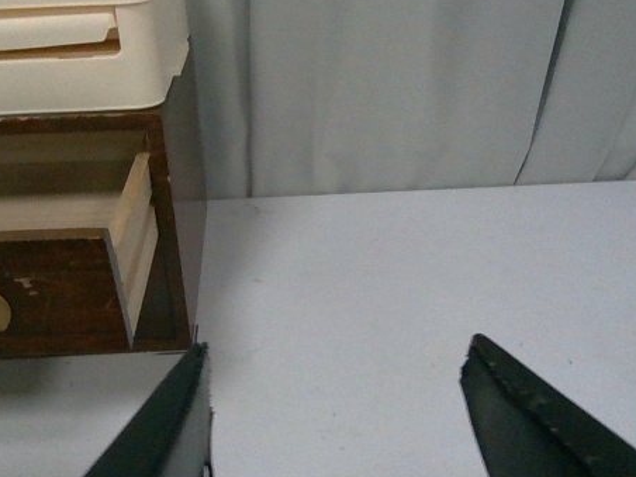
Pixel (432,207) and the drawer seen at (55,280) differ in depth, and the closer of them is the drawer seen at (55,280).
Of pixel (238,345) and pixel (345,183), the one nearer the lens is pixel (238,345).
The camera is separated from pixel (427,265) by 60.1 cm.
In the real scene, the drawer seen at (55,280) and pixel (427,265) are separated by 41.5 cm, point to point.
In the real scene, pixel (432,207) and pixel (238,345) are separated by 32.6 cm, point to point.
